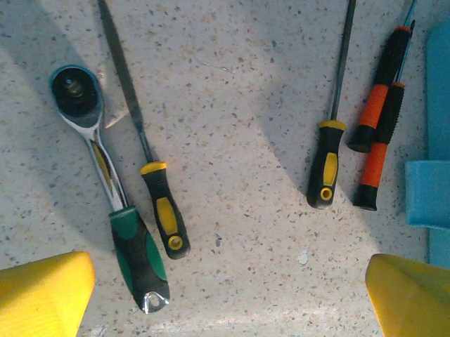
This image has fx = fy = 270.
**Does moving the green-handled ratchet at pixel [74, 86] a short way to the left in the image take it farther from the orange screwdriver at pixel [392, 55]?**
Yes.

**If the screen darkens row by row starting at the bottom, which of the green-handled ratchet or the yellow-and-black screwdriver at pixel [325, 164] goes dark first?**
The yellow-and-black screwdriver.

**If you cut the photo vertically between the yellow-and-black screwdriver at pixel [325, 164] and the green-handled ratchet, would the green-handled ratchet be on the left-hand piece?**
Yes.

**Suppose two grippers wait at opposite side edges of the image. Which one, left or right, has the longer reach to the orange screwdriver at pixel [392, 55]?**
Left.

